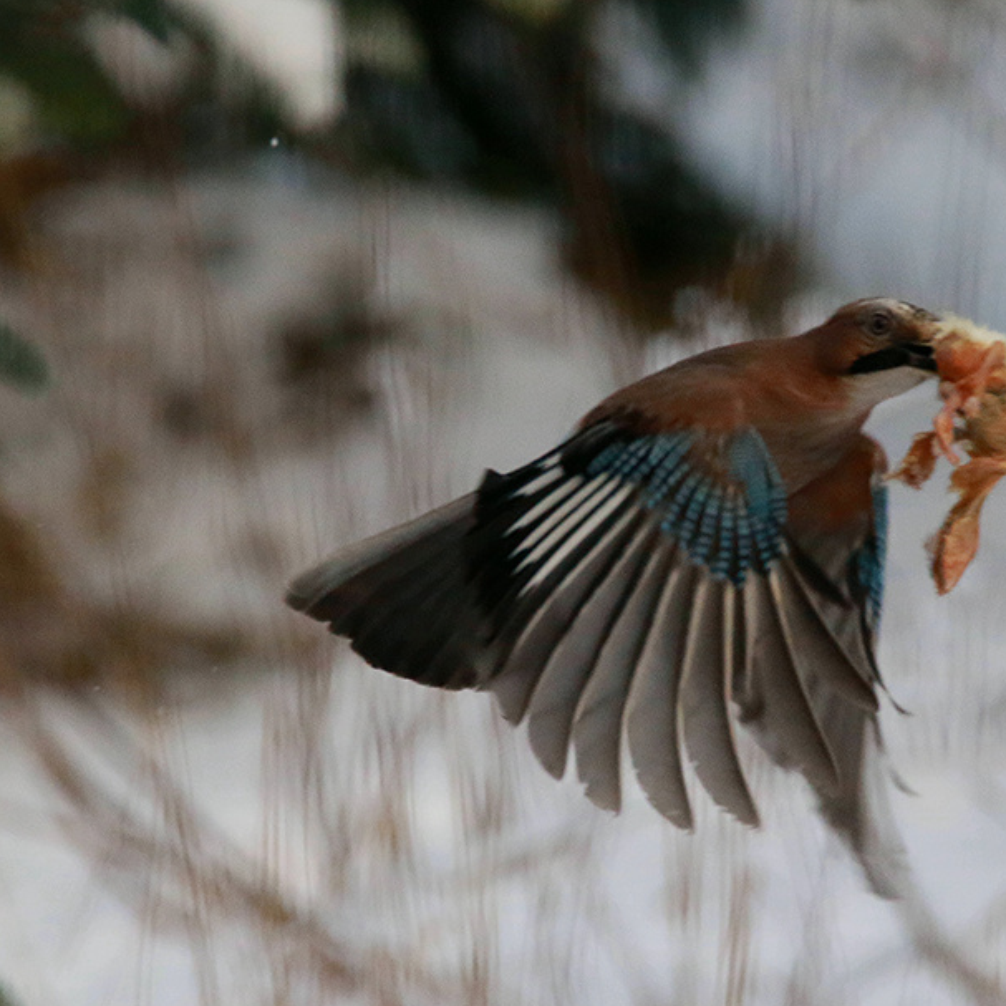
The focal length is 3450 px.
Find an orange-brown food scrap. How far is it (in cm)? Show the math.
Location: (978, 430)
Edges: (945, 590), (985, 328)
Size in the image = √((985 - 945)² + (590 - 328)²) = 265 px
Physical size ≈ 10.0 cm
Depth = focal length × physical size / size in the image = 3450 × 10.0 / 265 = 130.2 cm
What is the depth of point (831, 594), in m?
1.500
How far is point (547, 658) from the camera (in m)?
1.411
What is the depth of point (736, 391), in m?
1.425
